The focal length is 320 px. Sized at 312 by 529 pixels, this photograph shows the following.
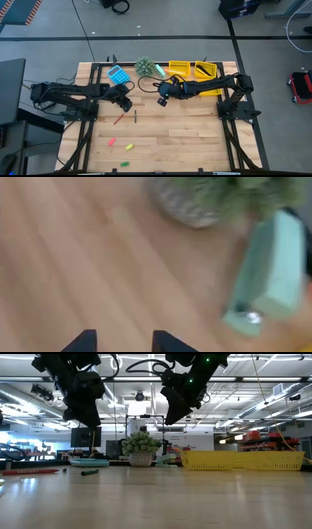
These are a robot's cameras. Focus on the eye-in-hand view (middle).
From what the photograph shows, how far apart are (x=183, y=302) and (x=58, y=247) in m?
0.117

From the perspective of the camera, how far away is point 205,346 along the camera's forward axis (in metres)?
0.273

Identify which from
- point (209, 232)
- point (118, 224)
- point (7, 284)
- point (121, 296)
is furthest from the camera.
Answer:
point (209, 232)

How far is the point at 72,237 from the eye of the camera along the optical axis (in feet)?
0.891

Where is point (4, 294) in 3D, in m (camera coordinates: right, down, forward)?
(-0.114, 0.023, 0.229)

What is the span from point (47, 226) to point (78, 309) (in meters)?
0.078

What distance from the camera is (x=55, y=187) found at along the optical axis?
0.287m

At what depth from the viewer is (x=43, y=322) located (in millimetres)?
231

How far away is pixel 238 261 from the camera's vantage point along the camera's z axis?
1.068ft

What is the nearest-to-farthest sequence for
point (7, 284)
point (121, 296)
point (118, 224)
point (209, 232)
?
point (7, 284)
point (121, 296)
point (118, 224)
point (209, 232)

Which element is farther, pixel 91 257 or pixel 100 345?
pixel 91 257

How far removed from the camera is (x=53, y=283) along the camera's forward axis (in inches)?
9.72

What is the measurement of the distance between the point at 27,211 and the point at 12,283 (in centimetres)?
6.8

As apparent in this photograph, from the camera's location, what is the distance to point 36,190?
0.278 meters

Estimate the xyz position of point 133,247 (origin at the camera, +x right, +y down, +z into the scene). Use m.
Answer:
(-0.021, -0.015, 0.290)

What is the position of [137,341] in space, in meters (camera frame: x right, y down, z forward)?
(-0.015, 0.061, 0.253)

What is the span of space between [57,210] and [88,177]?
50 millimetres

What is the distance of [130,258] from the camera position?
283 millimetres

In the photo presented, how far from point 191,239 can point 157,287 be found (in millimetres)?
65

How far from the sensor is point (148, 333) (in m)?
0.259

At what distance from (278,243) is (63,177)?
0.195 meters

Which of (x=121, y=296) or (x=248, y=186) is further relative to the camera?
(x=121, y=296)
